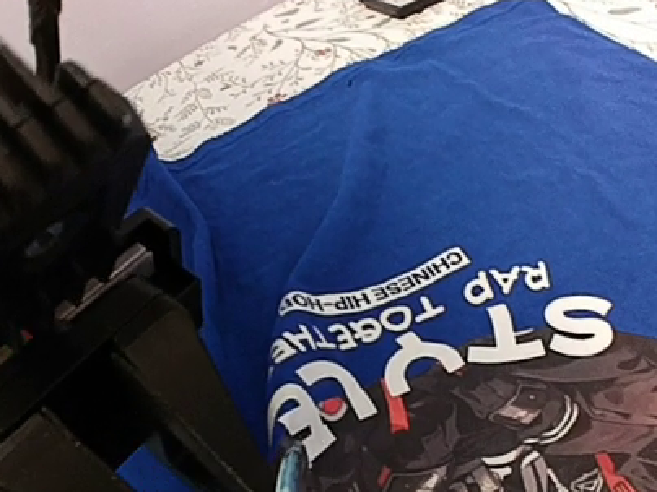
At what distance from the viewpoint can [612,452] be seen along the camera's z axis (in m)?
0.161

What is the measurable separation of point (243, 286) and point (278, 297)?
2.6 cm

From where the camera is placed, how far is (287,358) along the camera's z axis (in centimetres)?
22.9

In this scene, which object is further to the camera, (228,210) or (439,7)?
(439,7)

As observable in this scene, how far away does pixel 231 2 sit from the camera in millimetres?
642

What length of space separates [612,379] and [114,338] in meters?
0.168

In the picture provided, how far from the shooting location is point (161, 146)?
0.441 metres

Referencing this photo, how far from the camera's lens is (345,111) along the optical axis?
0.370 meters

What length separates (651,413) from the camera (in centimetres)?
16.6

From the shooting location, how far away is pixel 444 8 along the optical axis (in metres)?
0.457

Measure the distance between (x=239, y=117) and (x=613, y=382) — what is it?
337mm

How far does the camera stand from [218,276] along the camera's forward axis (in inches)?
11.48

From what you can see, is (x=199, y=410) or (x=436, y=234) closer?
(x=199, y=410)

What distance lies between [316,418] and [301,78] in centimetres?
31.2

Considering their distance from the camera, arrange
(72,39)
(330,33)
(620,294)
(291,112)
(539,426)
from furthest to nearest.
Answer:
(72,39) > (330,33) > (291,112) > (620,294) > (539,426)

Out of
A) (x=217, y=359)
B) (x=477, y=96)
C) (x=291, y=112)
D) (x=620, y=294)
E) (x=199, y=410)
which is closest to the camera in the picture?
(x=199, y=410)

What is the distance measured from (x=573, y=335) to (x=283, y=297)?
131 mm

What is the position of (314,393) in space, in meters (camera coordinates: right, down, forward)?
(-0.005, 0.058, 0.214)

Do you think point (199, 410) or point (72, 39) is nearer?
point (199, 410)

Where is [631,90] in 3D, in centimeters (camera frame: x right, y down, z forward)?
(18.2, -9.5, 29.1)

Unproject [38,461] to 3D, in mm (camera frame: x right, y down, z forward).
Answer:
(-61, 45, 99)

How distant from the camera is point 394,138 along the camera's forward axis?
0.327m

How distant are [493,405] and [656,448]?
62 mm
